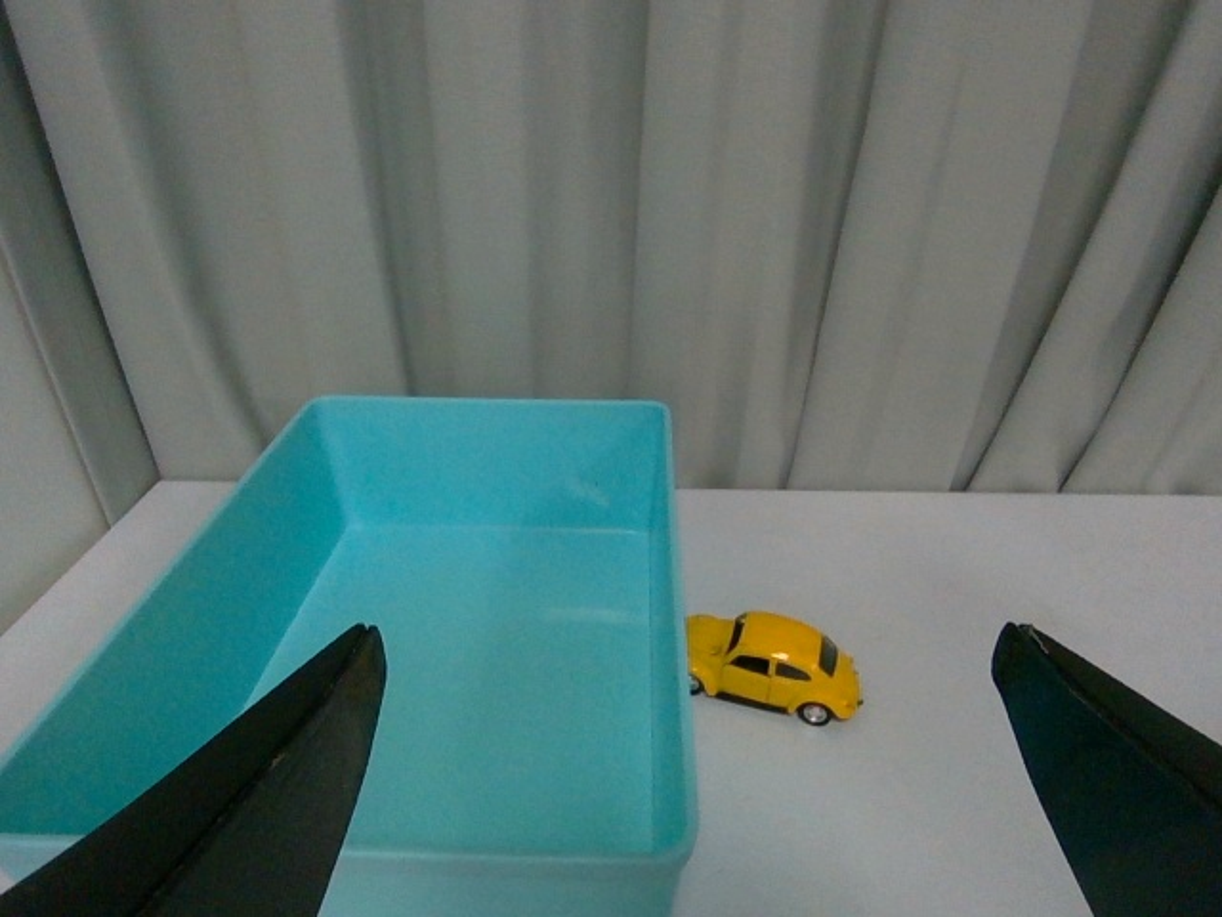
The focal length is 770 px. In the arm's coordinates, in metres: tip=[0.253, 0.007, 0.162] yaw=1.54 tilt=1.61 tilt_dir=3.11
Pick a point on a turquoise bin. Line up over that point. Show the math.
Turquoise bin: at (287, 572)
Spot straight below the gripper: below the picture
Offset right in the picture ~ -0.198 m
Offset up in the picture ~ 0.299 m
Picture right, in the arm's axes = (cos(yaw), sin(yaw)) = (cos(1.54), sin(1.54)) = (0.031, 1.000)
Picture up, in the arm's axes = (-sin(yaw), cos(yaw)) = (-1.000, 0.031)
Move = offset right * picture right + offset up * picture up = -0.198 * (0.031, 1.000) + 0.299 * (-1.000, 0.031) = (-0.305, -0.189) m
Target = tip + move = (0.253, 0.007) + (-0.305, -0.189) = (-0.052, -0.182) m
Distance to move = sqrt((-0.305)**2 + (-0.189)**2) = 0.359 m
Lined up before moving (within 0.02 m)? 0.359 >= 0.02, so no
